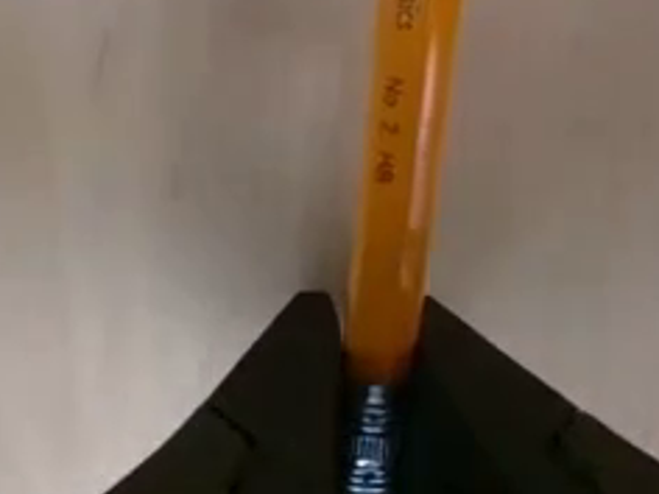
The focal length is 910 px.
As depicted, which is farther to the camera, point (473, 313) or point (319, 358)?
point (473, 313)

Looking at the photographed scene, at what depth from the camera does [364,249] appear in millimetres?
90

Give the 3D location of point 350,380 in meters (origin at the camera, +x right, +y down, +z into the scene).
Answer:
(0.002, 0.014, 0.094)

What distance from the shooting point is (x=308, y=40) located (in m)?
0.095

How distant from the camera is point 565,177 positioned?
4.05 inches

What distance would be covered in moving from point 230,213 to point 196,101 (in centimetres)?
1.4

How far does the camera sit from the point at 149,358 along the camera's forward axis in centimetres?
11.3

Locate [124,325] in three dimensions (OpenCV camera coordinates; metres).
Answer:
(-0.025, 0.009, 0.110)

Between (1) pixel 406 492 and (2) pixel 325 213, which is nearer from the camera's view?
(1) pixel 406 492

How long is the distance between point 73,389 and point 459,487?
0.059m

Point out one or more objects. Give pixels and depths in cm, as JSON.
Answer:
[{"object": "orange pencil", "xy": [420, 4], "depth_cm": 8.3}]

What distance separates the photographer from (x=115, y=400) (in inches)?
4.55

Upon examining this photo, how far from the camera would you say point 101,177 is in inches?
3.99

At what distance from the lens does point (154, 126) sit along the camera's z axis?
99mm

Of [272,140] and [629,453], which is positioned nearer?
[629,453]

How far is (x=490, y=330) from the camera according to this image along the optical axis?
112 mm

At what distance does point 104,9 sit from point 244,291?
0.037 metres

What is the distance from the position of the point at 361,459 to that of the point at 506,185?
0.112 feet
